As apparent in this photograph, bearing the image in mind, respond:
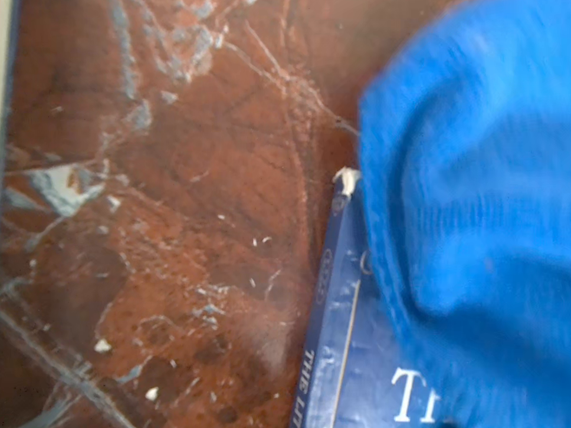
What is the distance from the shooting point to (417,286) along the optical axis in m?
0.099

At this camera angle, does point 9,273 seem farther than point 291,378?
No

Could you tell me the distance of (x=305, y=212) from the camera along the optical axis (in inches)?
3.99

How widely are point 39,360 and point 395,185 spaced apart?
89 mm

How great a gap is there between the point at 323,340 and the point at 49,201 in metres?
0.069

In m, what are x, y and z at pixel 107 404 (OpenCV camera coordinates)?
(-0.040, 0.041, 0.089)

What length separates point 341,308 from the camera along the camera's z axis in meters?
0.100

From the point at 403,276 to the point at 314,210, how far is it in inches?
1.09

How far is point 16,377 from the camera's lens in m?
0.083

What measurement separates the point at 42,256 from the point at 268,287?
0.163 feet

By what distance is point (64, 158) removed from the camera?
0.084 metres

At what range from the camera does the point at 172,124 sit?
9.0cm

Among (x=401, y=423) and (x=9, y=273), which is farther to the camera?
(x=401, y=423)

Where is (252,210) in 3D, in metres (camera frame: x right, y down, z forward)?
(-0.008, -0.001, 0.097)

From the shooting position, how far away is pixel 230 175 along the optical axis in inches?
3.73

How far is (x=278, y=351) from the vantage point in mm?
101

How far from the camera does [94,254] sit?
8.6 cm

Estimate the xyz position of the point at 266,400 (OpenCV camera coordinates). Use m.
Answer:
(-0.005, 0.046, 0.100)

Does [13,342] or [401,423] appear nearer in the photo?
[13,342]

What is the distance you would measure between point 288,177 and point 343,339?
0.041 m

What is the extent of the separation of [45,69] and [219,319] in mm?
62
